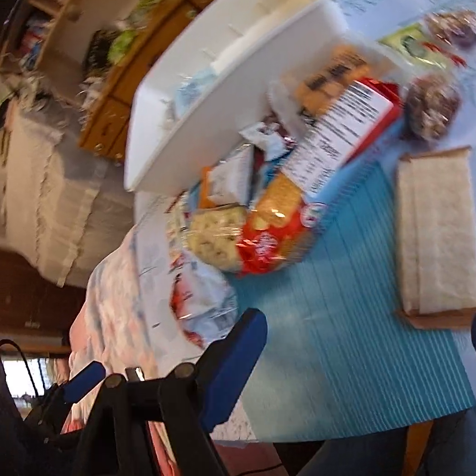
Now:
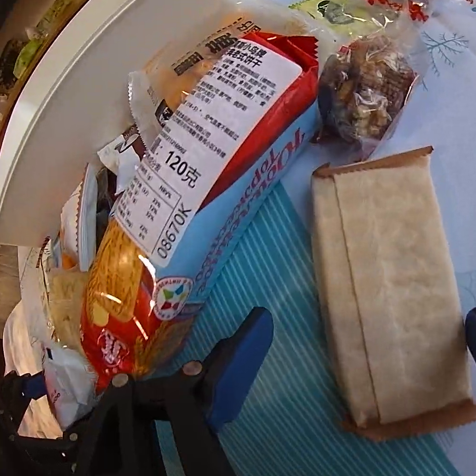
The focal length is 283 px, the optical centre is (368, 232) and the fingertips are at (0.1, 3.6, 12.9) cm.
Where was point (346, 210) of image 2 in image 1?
[416, 179]
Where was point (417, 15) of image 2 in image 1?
[471, 48]
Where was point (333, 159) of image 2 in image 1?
[411, 149]
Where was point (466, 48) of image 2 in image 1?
out of view
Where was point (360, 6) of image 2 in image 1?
[430, 43]
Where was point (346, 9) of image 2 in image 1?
[421, 45]
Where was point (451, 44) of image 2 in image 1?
out of view
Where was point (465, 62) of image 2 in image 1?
out of view
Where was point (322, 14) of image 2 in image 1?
[405, 47]
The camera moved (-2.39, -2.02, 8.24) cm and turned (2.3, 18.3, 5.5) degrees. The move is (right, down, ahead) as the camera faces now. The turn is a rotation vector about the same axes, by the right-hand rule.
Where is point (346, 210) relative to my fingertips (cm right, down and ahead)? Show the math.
In image 1: (416, 179)
Lens distortion: small
Without the rotation = (416, 179) rotated by (-2.3, -18.3, -5.5) degrees = (320, 191)
Parallax in x = 320 − 346 = -26 px
Pixels from centre = 320 − 368 = -48 px
Depth = (focal length × move right − pixels from centre × move ahead) / parallax = (283 × (-2.39) − (-48) × 8.24) / (-26) = (-676.37 − (-395.52)) / (-26) = -280.85 / (-26) = 10.8 cm
Right of the camera = (x − centre x) × depth / focal length = (346 − 368) × 10.8 / 283 = -0.8 cm
Down from the camera = (y − centre y) × depth / focal length = (210 − 232) × 10.8 / 283 = -0.8 cm
Offset = (right, down, depth) − fingertips = (-0.8, -0.8, 10.8) − (0.1, 3.6, 12.9) = (-0.9, -4.4, -2.1) cm
If I closed now, would that point be between the fingertips? no
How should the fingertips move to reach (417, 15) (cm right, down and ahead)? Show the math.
In image 1: (471, 48)
Lens distortion: too large to triangulate
Estimated depth ≈ 14.1 cm
Right of the camera ≈ 3.2 cm
Down from the camera ≈ -14.1 cm
Offset = (right, down, depth) − fingertips = (3.2, -14.1, 14.1) − (0.1, 3.6, 12.9) = (3.1, -17.7, 1.2) cm
If I closed now, would that point be between the fingertips? no
